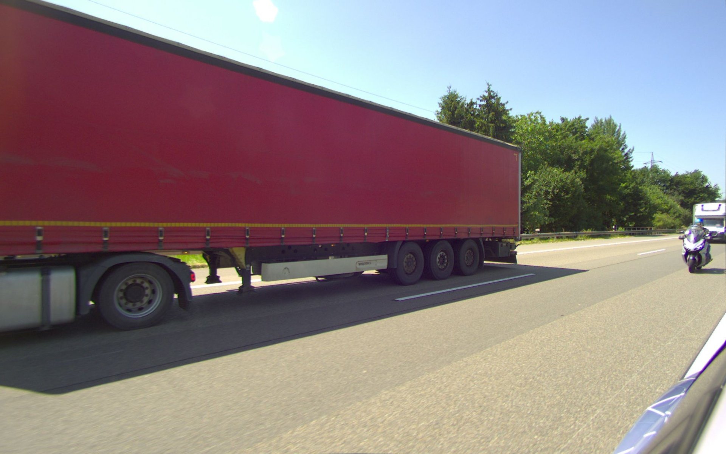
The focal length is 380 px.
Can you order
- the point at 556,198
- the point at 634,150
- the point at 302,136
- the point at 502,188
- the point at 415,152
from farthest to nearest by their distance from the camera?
the point at 634,150 → the point at 556,198 → the point at 502,188 → the point at 415,152 → the point at 302,136

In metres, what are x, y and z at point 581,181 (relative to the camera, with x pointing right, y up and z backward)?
(24.54, 4.42, -41.30)

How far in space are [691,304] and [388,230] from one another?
5.79 metres

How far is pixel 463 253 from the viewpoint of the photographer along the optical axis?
10.7m

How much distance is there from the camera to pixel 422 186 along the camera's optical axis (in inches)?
363

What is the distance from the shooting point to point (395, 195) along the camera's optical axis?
8.58 meters

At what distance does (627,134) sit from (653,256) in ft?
186

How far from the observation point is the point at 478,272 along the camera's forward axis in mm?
10991

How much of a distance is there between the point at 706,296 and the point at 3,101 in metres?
11.9

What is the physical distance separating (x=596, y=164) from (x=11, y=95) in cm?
5536

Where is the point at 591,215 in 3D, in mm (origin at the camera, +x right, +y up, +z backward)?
(29767, 919, -47803)

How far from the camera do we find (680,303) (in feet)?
22.9

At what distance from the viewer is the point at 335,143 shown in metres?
7.45

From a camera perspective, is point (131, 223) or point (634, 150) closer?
point (131, 223)

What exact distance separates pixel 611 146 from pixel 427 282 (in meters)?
55.0

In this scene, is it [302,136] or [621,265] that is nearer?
[302,136]

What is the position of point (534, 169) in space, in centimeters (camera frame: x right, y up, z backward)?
(2033, 587, -4320)

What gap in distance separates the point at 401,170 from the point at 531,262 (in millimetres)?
8026

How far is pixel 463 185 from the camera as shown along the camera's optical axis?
1038cm

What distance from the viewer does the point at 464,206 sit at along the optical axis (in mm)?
10420

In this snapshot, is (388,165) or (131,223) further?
(388,165)

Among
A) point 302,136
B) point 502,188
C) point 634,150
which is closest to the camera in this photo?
point 302,136

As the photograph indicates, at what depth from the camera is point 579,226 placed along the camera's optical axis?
4258 cm
